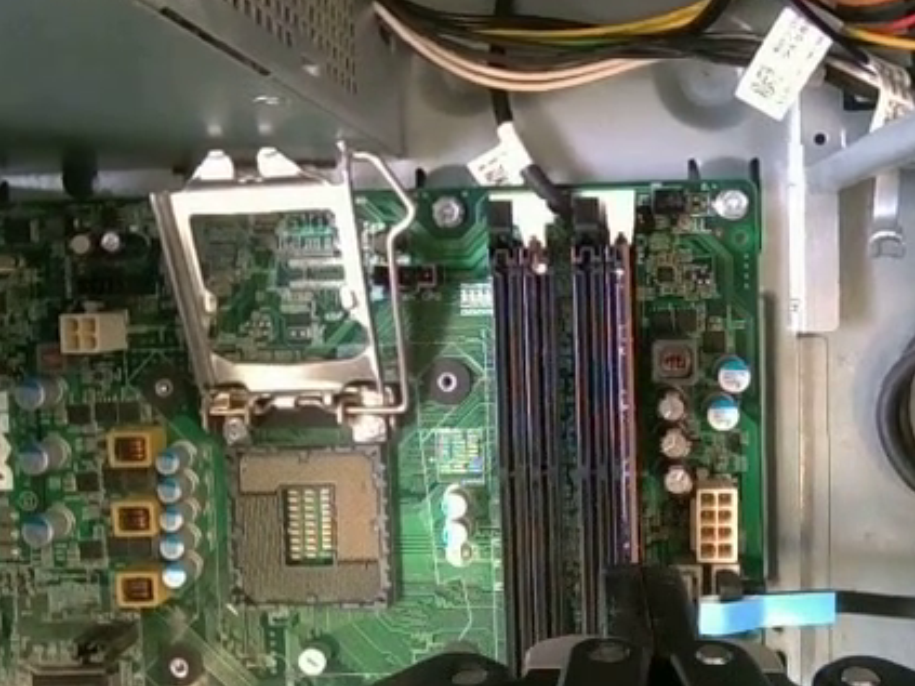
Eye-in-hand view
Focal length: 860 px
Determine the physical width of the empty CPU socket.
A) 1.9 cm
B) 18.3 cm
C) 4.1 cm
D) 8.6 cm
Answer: C
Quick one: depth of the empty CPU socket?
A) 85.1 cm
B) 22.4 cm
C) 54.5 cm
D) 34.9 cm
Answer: B
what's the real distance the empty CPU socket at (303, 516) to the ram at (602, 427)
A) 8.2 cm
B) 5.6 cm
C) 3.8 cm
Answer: A
